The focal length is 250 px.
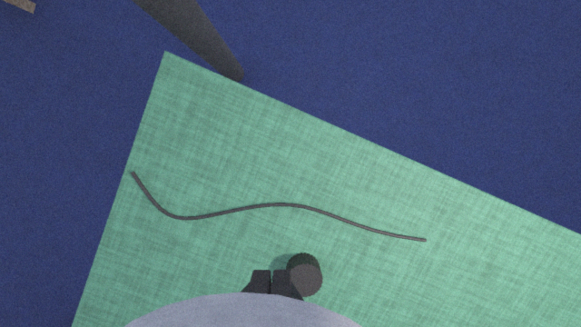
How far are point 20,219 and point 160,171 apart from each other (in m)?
1.52

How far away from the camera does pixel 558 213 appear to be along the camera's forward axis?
1.37 meters

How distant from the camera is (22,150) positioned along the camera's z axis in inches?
47.81

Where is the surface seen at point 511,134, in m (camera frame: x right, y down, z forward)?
(1.144, -0.148, 1.292)

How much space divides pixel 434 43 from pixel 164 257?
4.632 feet

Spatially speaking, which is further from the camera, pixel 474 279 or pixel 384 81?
pixel 384 81

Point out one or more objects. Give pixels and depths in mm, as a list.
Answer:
- cap (305, 273): 356 mm

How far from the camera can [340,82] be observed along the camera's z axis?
121.9 cm

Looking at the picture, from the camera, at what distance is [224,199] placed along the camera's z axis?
1.201 feet

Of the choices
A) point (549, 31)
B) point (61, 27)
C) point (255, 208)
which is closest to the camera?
point (255, 208)

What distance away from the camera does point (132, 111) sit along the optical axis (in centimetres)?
120.5

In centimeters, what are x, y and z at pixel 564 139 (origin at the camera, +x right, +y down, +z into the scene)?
(143.2, -12.6, 130.7)

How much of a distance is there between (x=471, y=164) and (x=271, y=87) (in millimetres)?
1110

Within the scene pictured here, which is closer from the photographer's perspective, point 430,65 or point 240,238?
point 240,238

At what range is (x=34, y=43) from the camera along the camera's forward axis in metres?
1.14

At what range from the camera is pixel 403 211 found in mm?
379

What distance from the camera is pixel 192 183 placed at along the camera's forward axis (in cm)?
36.1

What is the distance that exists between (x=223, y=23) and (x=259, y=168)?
1066 millimetres
